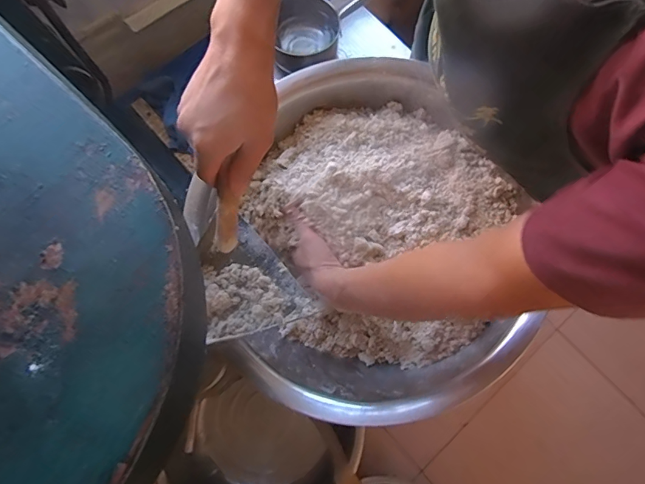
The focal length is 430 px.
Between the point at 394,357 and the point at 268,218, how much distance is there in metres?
0.265

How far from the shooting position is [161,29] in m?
0.995

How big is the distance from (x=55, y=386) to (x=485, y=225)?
500mm

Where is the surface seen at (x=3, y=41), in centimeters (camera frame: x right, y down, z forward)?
(-18.0, -11.4, 26.3)

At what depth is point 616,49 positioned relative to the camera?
214 millimetres

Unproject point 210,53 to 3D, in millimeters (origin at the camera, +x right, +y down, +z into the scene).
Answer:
(-90, -153, 361)

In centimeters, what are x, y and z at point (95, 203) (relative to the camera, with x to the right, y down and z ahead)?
(-11.7, -2.0, 23.6)

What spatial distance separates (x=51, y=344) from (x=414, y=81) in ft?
1.720

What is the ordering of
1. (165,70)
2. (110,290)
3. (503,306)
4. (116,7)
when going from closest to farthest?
(110,290) < (503,306) < (116,7) < (165,70)

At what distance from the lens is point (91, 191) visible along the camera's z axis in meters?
0.238

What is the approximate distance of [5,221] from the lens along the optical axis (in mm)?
235

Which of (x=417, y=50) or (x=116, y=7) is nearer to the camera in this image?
(x=417, y=50)

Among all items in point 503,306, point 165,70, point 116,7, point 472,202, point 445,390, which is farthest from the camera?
point 165,70

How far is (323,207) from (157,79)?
0.636m

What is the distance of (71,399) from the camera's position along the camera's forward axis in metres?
0.208

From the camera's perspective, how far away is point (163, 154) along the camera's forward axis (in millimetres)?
972

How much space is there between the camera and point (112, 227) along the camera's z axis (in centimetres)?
23.3

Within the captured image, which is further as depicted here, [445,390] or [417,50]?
[417,50]

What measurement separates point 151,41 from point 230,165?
75.8 cm

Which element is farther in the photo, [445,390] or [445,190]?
[445,190]

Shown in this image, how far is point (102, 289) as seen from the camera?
0.735ft

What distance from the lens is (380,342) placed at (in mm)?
606

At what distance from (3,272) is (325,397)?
36.4 centimetres
